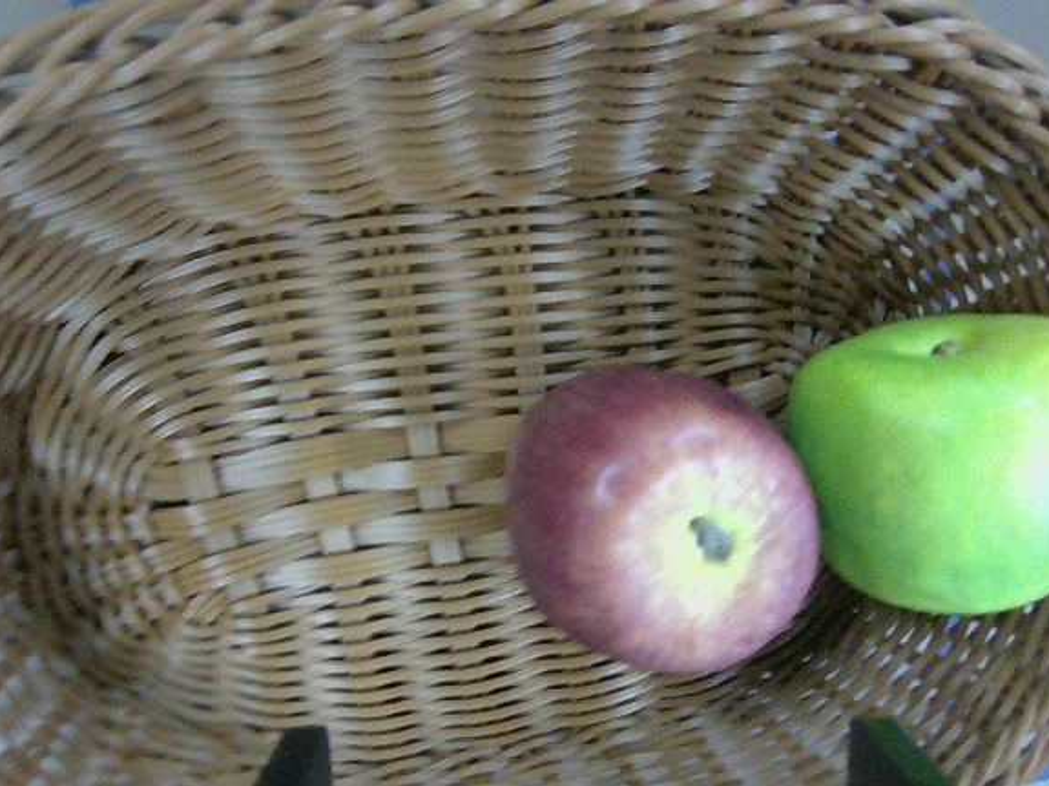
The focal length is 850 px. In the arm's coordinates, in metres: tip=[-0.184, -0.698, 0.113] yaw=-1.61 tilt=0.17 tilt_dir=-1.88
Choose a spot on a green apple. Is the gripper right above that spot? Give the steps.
Green apple: pixel (945, 433)
Going straight down, the gripper lands at: (512, 590)
Offset right in the picture ≈ 0.088 m
Offset up in the picture ≈ 0.051 m
Picture right, in the arm's axes = (cos(yaw), sin(yaw)) = (cos(-1.61), sin(-1.61)) = (-0.039, -0.999)
Picture up, in the arm's axes = (-sin(yaw), cos(yaw)) = (0.999, -0.039)
Move = offset right * picture right + offset up * picture up = 0.088 * (-0.039, -0.999) + 0.051 * (0.999, -0.039) = (0.048, -0.090) m
Target = tip + move = (-0.184, -0.698) + (0.048, -0.090) = (-0.136, -0.788) m
Distance to move = sqrt(0.048^2 + (-0.090)^2) = 0.102 m
Lined up (within 0.02 m)? 0.102 >= 0.02, so no
